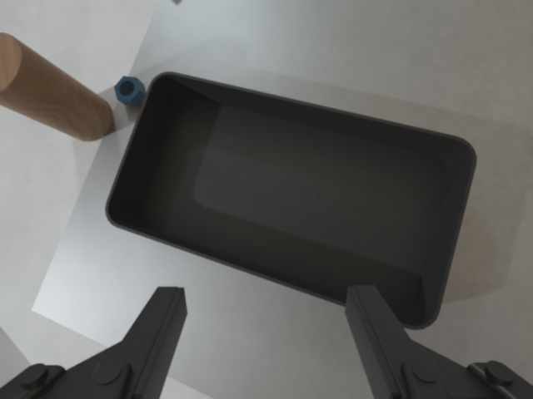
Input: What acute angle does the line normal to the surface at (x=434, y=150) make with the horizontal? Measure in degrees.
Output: 0
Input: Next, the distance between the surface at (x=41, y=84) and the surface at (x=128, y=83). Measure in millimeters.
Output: 64
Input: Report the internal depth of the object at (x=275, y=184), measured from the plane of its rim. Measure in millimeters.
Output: 30
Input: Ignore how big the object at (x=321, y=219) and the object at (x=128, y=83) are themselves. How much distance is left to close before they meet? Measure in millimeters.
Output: 23
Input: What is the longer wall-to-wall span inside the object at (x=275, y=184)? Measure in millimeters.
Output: 197
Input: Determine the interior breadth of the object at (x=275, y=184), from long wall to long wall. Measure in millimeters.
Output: 102
